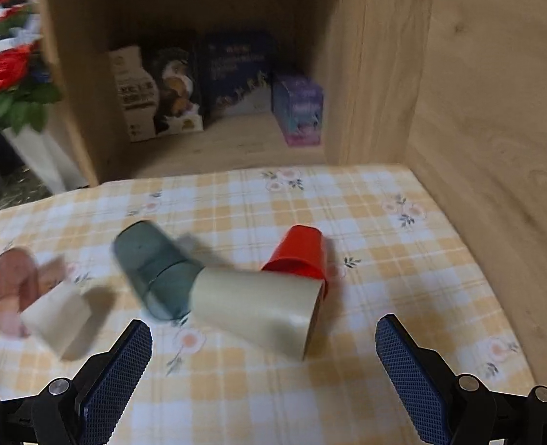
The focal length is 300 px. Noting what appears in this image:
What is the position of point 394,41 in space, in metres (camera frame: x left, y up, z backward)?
(-0.179, 0.266, -0.358)

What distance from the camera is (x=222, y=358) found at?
246 mm

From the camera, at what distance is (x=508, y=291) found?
274 mm

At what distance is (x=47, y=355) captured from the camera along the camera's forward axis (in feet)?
0.75

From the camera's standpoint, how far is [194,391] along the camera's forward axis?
222 millimetres

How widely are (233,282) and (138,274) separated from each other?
0.304 ft

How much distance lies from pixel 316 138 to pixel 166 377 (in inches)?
19.07

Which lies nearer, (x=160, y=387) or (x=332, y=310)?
(x=160, y=387)

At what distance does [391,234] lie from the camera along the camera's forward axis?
0.37 meters

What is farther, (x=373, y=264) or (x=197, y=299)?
(x=373, y=264)

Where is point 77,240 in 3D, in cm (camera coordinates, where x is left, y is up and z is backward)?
(27.5, -2.0, -35.8)

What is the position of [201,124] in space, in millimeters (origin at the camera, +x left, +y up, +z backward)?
(154, 216, -621)

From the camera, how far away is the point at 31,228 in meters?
0.38

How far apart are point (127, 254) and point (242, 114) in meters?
0.52

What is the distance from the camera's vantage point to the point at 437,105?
0.38 meters

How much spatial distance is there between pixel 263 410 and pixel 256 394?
16 mm

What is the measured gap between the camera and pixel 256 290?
9.25 inches

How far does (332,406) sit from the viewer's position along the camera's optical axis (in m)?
0.21

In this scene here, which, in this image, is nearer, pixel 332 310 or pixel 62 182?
pixel 332 310

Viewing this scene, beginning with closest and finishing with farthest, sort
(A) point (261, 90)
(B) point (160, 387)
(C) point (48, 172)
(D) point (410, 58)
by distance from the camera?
(B) point (160, 387), (D) point (410, 58), (C) point (48, 172), (A) point (261, 90)

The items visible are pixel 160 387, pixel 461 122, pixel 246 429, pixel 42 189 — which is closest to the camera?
pixel 246 429

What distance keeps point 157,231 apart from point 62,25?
0.35 meters

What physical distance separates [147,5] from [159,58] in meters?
0.19
